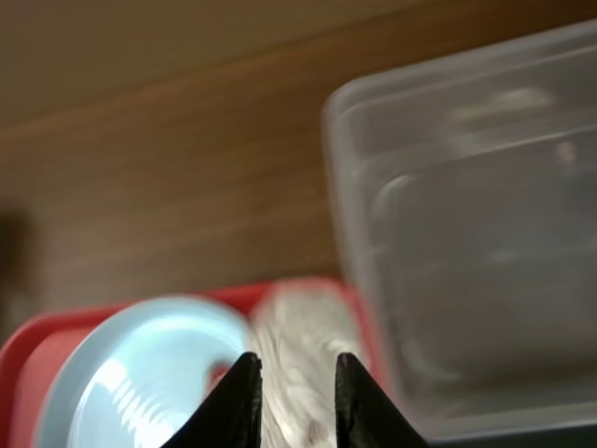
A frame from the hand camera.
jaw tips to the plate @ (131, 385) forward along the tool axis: 14.4cm
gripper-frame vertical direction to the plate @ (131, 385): down
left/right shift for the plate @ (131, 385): left 12.2cm
